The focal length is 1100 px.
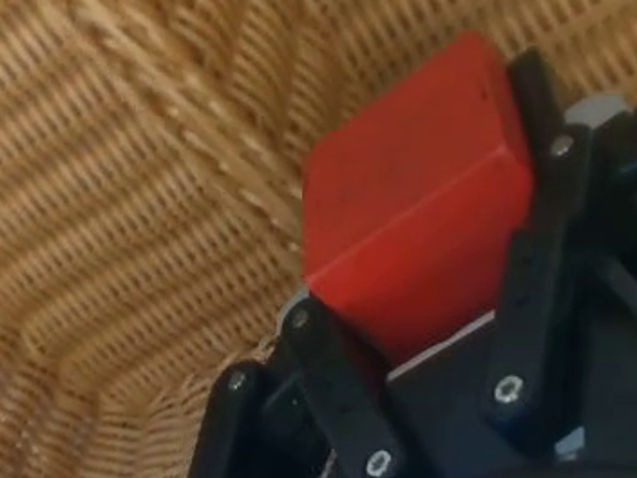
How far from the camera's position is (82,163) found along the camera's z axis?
0.409 m

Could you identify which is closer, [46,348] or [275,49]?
[275,49]

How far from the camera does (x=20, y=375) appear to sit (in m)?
0.471

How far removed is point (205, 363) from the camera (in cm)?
47.9

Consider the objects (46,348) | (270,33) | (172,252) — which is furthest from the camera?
(46,348)

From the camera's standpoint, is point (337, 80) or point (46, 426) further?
point (46, 426)

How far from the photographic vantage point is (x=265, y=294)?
44.8 cm

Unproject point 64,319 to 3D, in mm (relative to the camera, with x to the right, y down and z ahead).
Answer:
(-107, 34, 462)

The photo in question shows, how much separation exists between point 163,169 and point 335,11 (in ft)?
0.303

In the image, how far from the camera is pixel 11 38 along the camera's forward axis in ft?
1.231

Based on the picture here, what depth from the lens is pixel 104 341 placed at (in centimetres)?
47.1

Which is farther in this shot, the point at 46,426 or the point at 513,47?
the point at 46,426

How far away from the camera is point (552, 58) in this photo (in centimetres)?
36.4

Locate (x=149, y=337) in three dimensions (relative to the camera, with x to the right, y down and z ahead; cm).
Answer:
(-7.2, 4.2, 46.8)

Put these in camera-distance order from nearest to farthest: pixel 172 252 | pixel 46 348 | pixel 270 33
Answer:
pixel 270 33 → pixel 172 252 → pixel 46 348

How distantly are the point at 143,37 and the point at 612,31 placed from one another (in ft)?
0.495

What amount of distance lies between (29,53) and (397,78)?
0.124 meters

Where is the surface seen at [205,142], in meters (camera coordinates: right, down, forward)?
(-0.034, -0.029, 0.333)

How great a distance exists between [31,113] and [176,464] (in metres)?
0.169

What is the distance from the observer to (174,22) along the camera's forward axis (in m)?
0.310

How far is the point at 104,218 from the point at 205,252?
41 millimetres

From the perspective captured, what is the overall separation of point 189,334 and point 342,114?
0.147 m

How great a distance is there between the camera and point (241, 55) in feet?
1.081
